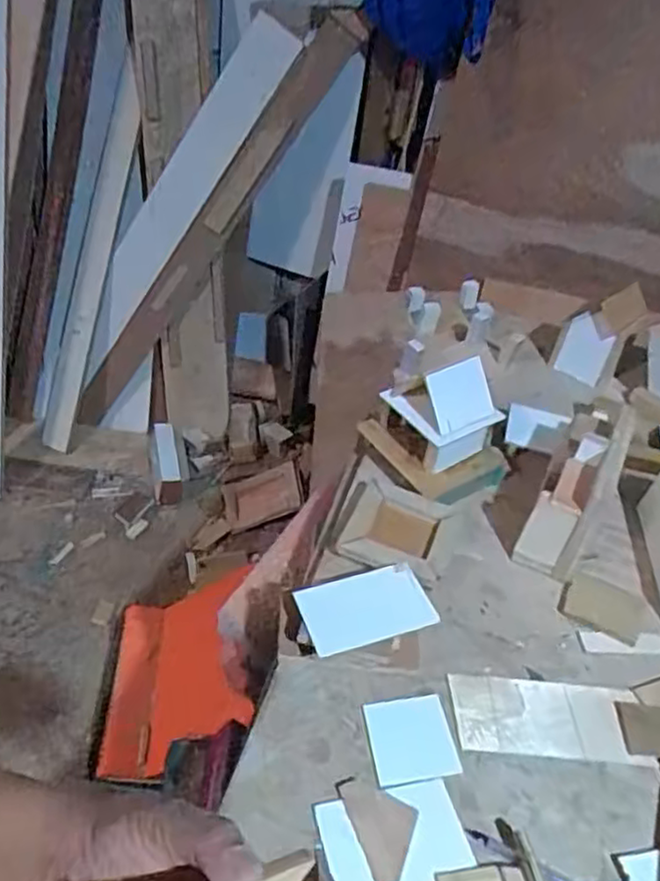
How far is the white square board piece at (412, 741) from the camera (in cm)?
59.7
